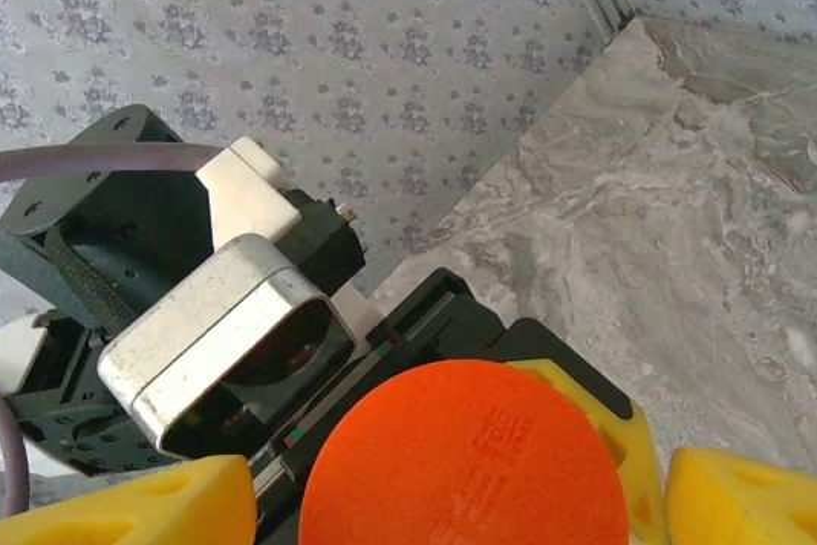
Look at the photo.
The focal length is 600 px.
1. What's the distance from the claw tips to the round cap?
around 0.4 cm
